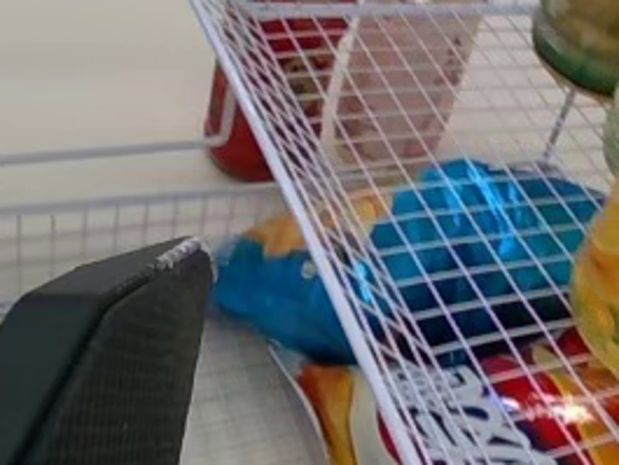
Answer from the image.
Estimate, in the real 3D scene, the distance from pixel 295,297 to pixel 545,344. A rough figure will do. Use a full sentence. The distance of pixel 295,297 from pixel 545,344 is about 4 inches.
pixel 480,174 or pixel 381,92 nearer to camera
Use a full sentence. In the comparison between pixel 480,174 and pixel 381,92, the closer to the camera is pixel 480,174.
Distance from pixel 381,92 to pixel 318,456? A rough figure will do. Tell me briefly. Straight-line distance, pixel 318,456 to pixel 381,92: 8 inches.
Are the camera and pixel 295,297 more than 20 inches apart? Nope.
